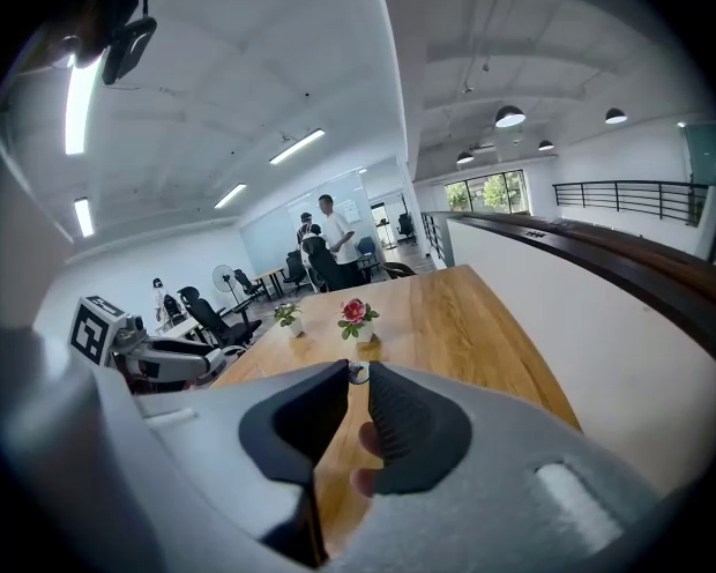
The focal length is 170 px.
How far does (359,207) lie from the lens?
12.172 feet

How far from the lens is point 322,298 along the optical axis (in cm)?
102.2

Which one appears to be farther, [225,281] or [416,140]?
[225,281]

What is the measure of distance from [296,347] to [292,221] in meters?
4.409

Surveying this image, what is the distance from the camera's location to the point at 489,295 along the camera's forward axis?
513 millimetres

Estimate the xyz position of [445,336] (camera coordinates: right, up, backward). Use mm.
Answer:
(236, -139, -438)

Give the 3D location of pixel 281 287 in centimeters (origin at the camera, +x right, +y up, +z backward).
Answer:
(-223.5, -3.2, -484.5)

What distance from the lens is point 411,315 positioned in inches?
22.97

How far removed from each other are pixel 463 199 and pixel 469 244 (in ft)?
19.155

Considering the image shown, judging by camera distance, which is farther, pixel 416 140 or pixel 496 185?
pixel 496 185

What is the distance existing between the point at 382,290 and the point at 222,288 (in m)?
5.029

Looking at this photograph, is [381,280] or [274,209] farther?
[274,209]

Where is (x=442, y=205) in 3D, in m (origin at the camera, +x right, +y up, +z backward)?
(2.888, 2.737, -5.201)

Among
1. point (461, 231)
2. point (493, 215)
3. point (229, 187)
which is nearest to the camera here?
point (493, 215)

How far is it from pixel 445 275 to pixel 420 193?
5.705 metres

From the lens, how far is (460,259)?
0.939 m

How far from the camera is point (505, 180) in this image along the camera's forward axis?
410.2 centimetres

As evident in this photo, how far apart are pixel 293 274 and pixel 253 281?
1.329 m

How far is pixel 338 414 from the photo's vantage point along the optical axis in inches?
3.65

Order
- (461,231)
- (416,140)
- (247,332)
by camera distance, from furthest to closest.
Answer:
(416,140), (247,332), (461,231)

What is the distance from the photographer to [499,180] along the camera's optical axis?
4.187 m

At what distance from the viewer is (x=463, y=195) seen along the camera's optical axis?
4839 mm

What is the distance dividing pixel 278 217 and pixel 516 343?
5.174m
